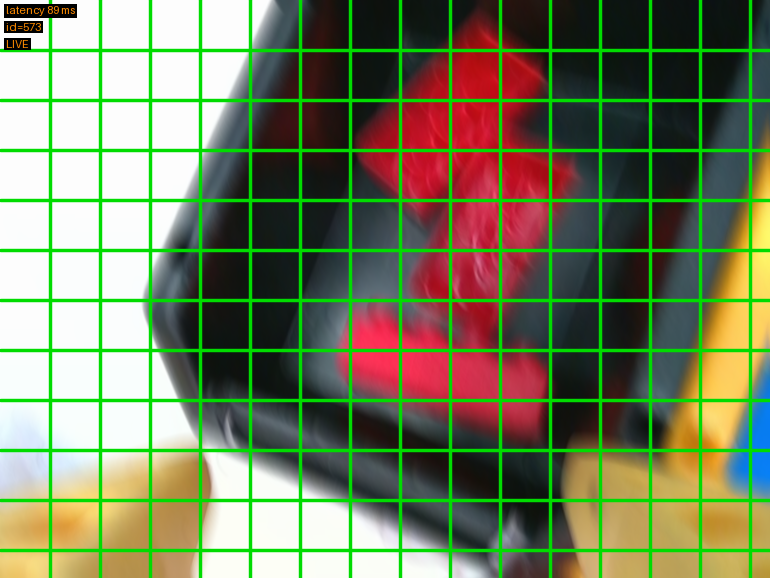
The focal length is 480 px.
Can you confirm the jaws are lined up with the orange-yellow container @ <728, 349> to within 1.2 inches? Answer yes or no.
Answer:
No
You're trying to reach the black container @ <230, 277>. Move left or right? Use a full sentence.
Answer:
The side of the gripper that the black container @ <230, 277> is on is the left.
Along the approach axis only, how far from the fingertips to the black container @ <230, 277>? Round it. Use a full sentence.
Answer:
The along-axis distance from the fingertips to the black container @ <230, 277> works out to 2 inches.
